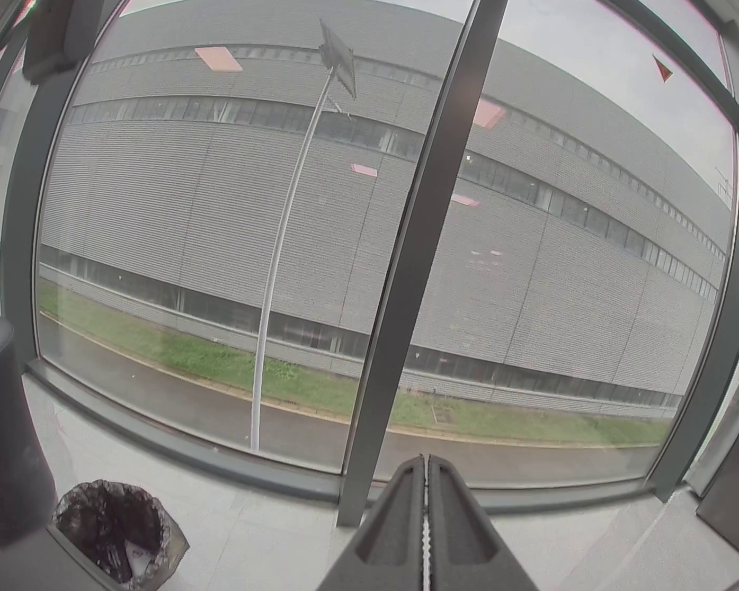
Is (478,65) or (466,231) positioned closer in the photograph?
(478,65)

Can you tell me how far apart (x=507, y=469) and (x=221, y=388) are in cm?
95.3

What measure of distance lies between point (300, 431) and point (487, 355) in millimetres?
582

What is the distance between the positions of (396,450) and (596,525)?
0.840m

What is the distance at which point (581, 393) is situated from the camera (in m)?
0.696

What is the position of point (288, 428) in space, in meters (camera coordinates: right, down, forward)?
(-0.248, 0.382, 0.750)

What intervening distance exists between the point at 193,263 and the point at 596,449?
149.9cm

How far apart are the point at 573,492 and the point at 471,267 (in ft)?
3.273

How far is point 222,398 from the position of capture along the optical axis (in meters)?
0.747

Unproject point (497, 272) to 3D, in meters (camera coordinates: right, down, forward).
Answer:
(0.325, -0.061, 0.655)

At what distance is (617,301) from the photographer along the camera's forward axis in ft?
2.112

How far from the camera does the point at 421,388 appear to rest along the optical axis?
2.340 feet

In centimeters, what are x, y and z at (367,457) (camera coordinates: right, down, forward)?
(-1.4, 36.9, 57.3)

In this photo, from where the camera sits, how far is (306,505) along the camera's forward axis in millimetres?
662

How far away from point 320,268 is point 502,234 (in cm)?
46.8

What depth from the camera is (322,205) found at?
666mm

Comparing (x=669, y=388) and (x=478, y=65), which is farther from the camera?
(x=669, y=388)

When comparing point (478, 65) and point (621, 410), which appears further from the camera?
point (621, 410)

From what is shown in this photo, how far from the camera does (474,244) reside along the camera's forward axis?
64.8cm

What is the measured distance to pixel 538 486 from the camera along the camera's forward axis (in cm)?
75.9

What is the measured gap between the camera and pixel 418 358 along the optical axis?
0.698 metres
